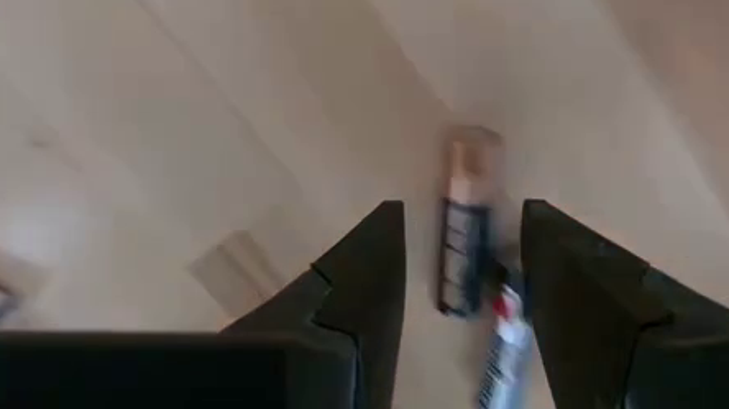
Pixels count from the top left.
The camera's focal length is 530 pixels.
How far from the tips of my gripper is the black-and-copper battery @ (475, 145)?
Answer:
2.9cm.
